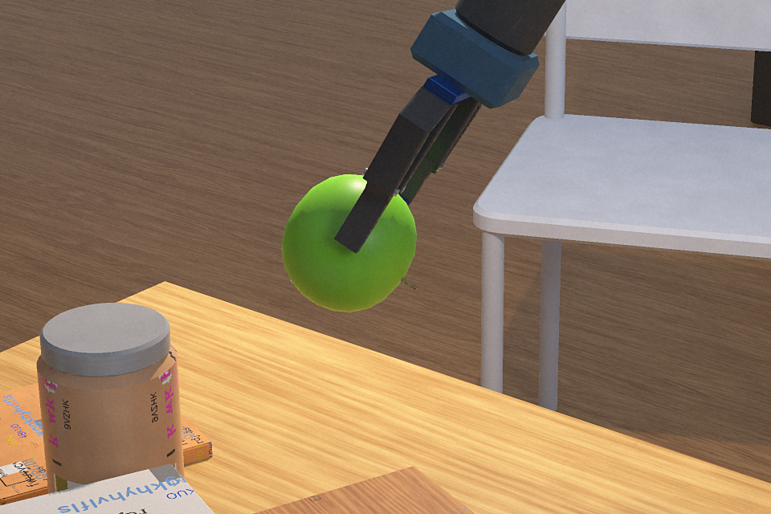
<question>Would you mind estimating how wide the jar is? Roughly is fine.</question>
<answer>Just about 8 cm.</answer>
